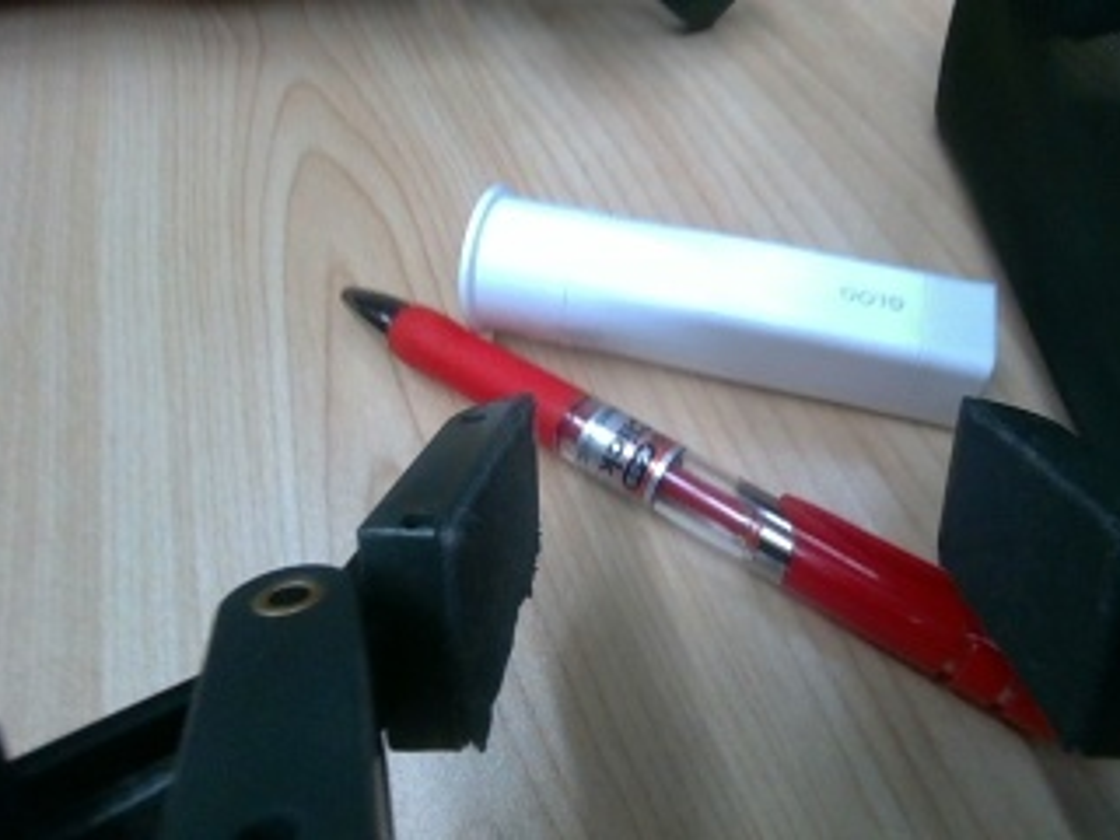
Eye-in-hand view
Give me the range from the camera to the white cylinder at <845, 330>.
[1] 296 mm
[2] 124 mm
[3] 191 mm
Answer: 2
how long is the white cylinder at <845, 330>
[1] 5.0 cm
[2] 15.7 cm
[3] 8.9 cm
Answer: 3
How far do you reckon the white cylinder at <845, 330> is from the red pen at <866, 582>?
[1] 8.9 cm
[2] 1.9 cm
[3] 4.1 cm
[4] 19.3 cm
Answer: 3
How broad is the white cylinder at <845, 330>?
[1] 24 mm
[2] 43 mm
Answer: 1
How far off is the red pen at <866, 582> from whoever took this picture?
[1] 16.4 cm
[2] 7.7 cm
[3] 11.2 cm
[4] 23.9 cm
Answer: 3
